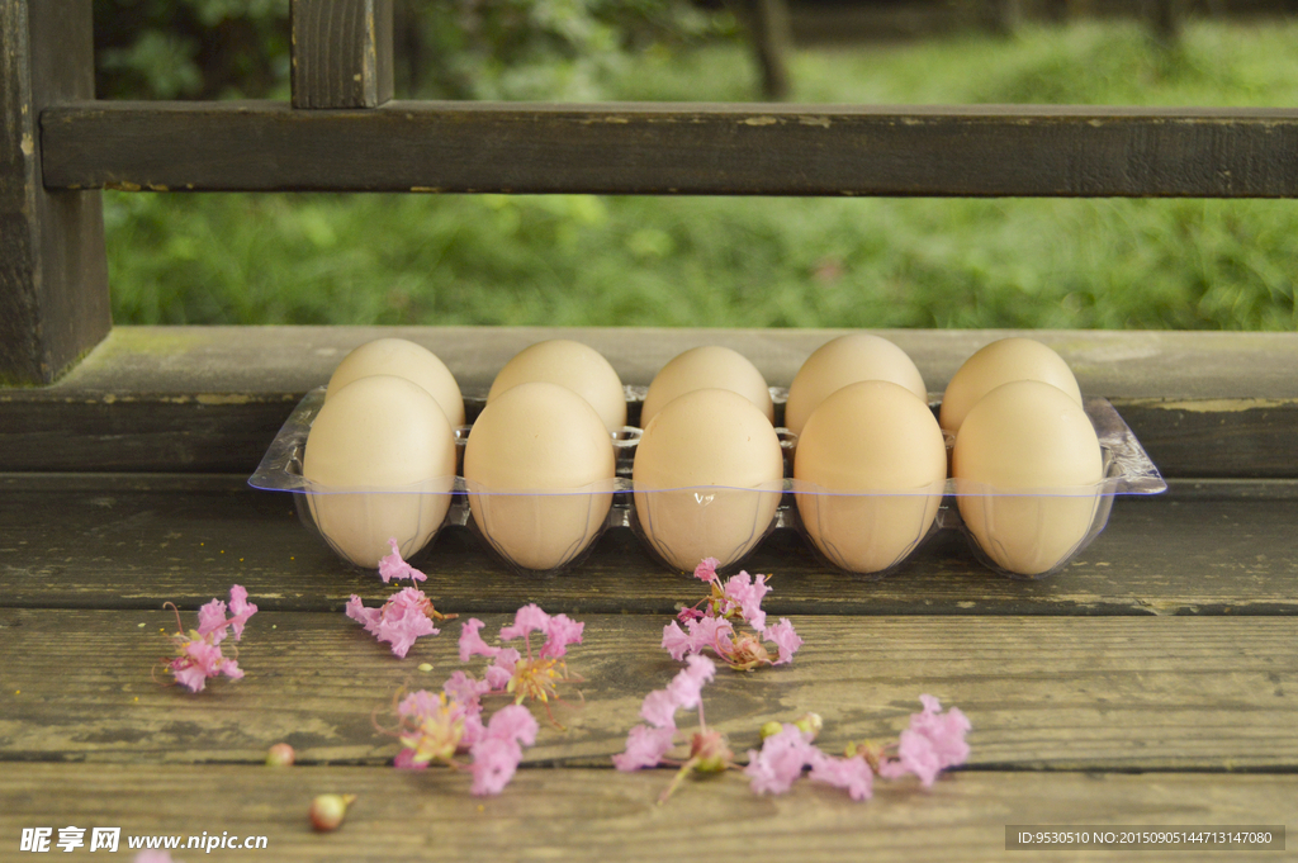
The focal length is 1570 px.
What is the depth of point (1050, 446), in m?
0.463
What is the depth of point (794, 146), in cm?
53.9
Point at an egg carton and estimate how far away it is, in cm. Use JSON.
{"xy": [715, 510], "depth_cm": 47.1}
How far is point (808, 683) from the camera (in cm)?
43.7
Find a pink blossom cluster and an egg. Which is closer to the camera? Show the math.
Pink blossom cluster: at (861, 768), depth: about 39.6 cm
Egg: at (1027, 477), depth: about 46.5 cm
Comparison: 39.6 < 46.5
Closer: pink blossom cluster
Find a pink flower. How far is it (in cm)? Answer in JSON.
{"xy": [723, 629], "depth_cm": 44.6}
